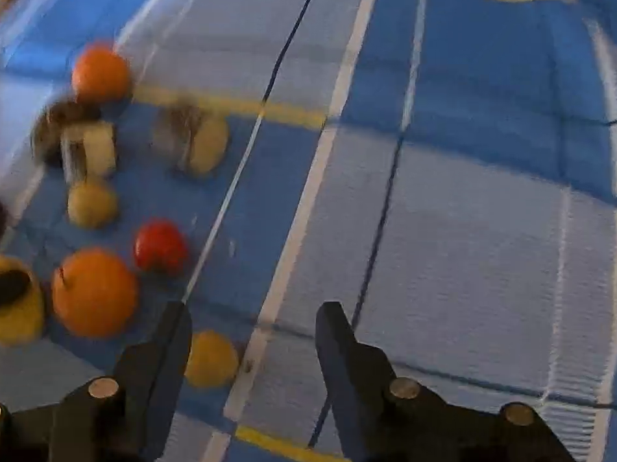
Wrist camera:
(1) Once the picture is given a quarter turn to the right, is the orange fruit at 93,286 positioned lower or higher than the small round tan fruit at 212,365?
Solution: higher
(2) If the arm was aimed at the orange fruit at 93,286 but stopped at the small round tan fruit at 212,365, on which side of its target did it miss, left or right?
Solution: right
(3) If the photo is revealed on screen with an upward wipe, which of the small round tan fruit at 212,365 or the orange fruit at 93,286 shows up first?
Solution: the small round tan fruit
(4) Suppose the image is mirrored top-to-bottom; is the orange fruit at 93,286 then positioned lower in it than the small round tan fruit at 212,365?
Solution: yes
